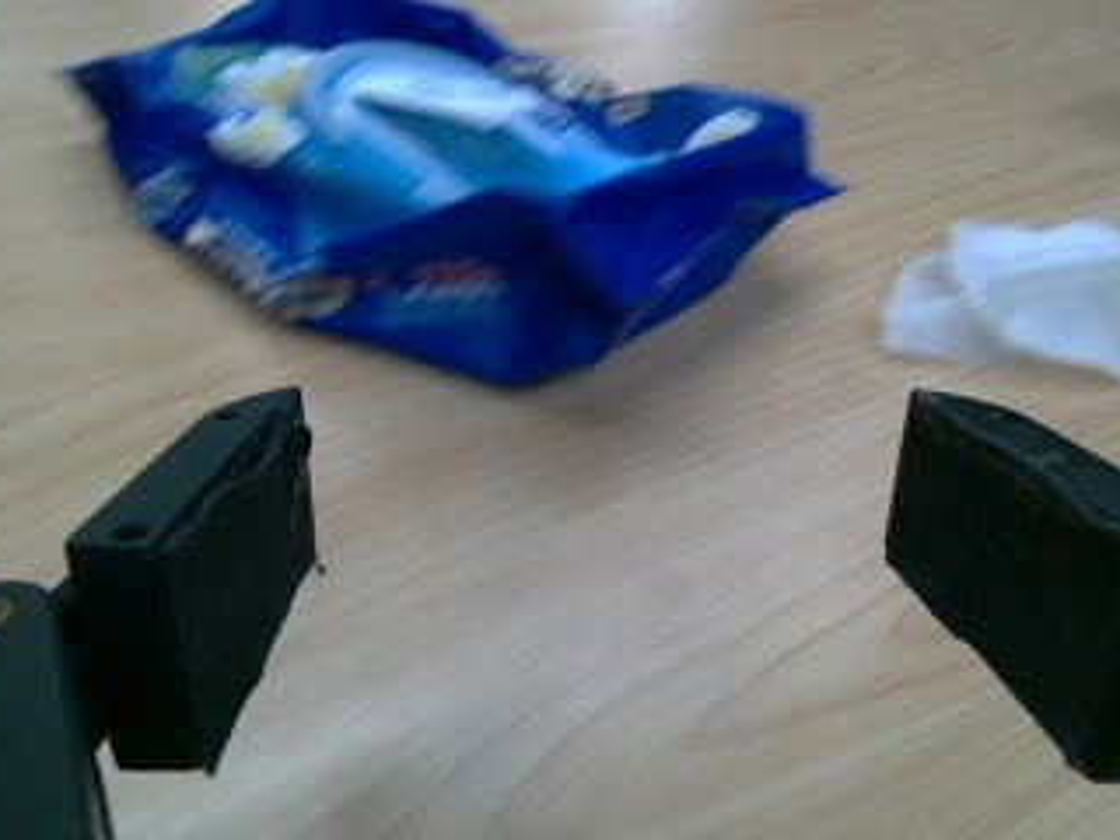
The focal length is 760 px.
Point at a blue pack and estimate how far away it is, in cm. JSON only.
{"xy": [477, 215], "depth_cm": 17.3}
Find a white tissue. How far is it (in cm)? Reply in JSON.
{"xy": [1083, 295], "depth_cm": 22.8}
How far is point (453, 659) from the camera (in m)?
0.14
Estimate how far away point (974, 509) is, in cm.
8.4
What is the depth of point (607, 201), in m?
0.17
